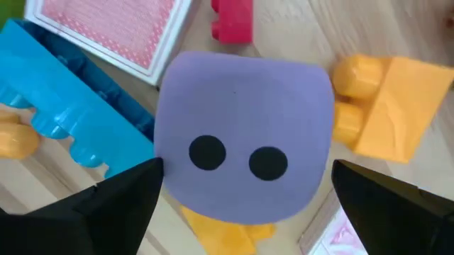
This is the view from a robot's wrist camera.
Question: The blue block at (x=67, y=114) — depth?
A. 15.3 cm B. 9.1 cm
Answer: A

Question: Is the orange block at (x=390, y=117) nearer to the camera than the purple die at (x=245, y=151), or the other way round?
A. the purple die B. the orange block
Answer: A

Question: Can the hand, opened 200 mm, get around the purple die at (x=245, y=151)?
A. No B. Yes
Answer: B

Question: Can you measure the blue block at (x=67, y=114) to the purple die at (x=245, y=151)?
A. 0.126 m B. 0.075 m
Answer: A

